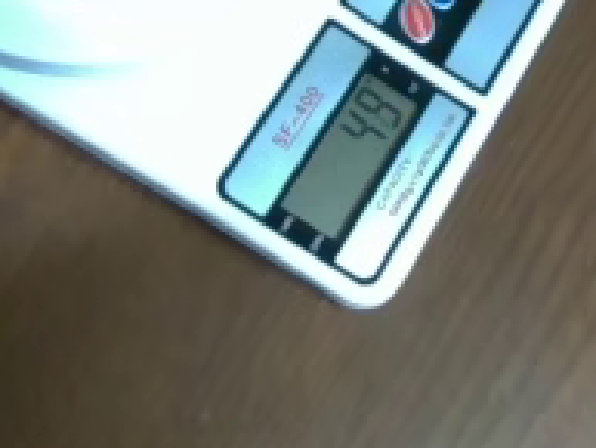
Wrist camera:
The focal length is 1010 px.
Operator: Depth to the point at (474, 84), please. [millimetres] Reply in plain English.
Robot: The z-distance from the camera to the point at (474, 84) is 319 mm.
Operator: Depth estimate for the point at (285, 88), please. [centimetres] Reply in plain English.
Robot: The estimated depth of the point at (285, 88) from the camera is 31.0 cm.
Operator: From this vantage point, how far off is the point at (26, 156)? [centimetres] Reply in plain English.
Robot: Along the camera's viewing axis, the point at (26, 156) is 32.6 cm out.
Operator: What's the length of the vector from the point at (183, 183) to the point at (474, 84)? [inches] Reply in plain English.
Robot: The estimated distance from the point at (474, 84) to the point at (183, 183) is 3.8 in.
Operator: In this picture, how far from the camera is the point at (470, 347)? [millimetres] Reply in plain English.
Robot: Along the camera's viewing axis, the point at (470, 347) is 311 mm out.
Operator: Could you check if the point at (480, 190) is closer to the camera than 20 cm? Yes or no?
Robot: no
